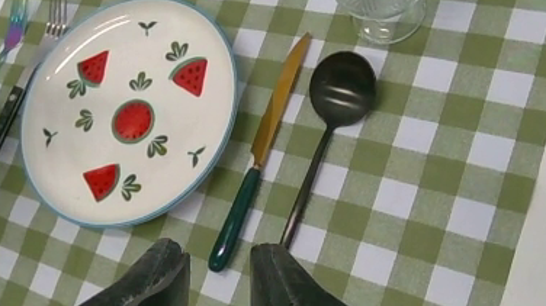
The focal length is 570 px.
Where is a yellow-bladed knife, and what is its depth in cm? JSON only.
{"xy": [222, 250], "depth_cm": 41.5}
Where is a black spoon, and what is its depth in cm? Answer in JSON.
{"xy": [341, 90], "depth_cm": 40.4}
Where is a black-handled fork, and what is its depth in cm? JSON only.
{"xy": [54, 31], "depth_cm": 55.0}
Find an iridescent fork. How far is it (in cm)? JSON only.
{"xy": [19, 3], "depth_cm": 57.9}
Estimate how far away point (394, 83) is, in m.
0.414
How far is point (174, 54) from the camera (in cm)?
48.3
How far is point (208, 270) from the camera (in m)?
0.426
